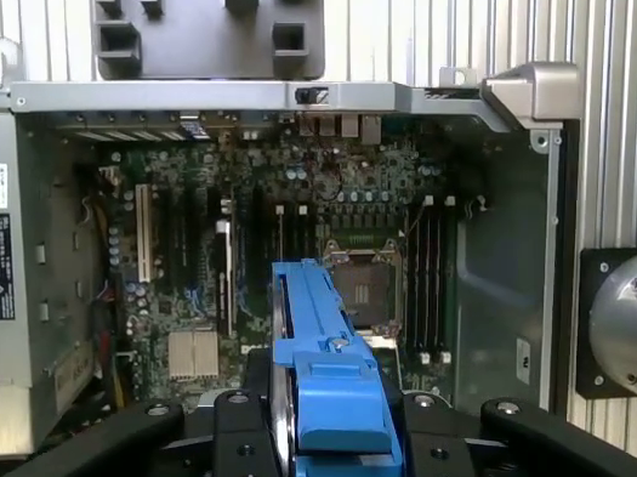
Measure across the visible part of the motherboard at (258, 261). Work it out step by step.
Physical size ≈ 31.4 cm
Edges: (110, 268), (454, 253)
Size in the image = √((454 - 110)² + (268 - 253)²) = 344 px
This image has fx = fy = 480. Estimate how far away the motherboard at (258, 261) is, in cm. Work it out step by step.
Depth = focal length × physical size / size in the image = 480 × 31.4 / 344 = 43.8 cm
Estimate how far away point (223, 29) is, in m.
0.43
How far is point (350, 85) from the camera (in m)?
0.28
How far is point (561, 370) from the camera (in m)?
0.31
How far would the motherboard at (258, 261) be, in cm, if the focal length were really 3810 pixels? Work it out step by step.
Depth = focal length × physical size / size in the image = 3810 × 31.4 / 344 = 347.8 cm
